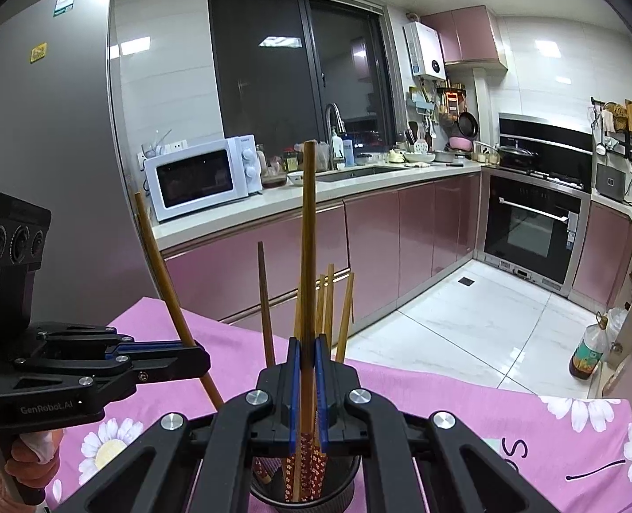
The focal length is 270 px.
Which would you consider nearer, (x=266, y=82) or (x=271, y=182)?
(x=271, y=182)

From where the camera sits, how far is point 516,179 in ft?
4.96

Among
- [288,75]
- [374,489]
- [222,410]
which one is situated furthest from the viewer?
[288,75]

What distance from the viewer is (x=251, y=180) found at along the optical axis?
104.1cm

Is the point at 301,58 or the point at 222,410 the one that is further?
the point at 301,58

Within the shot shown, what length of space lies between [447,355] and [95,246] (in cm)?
150.3

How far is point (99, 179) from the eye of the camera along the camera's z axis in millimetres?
507

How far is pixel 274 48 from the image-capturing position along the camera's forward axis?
128.7 centimetres

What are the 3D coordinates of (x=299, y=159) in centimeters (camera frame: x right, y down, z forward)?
(-9.4, -57.6, 153.3)

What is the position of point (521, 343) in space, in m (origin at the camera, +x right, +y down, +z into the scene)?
(1.151, 0.449, 1.131)

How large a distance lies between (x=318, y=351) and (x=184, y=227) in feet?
2.63

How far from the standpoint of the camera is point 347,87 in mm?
1721

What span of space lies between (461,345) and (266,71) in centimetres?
187.7

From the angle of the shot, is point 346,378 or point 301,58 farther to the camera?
point 301,58

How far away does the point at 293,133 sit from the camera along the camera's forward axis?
1.55m

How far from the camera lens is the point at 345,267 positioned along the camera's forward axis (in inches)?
46.97

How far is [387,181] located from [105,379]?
1238 mm

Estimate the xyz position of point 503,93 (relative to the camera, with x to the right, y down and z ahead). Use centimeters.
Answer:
(164.2, -147.3, 164.3)

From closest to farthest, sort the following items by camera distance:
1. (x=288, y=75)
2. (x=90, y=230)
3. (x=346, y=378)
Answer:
1. (x=346, y=378)
2. (x=90, y=230)
3. (x=288, y=75)

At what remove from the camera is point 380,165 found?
5.523 ft

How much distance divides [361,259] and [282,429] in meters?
1.20

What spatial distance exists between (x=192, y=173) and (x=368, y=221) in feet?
2.49

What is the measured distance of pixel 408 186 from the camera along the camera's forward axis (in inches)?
50.83
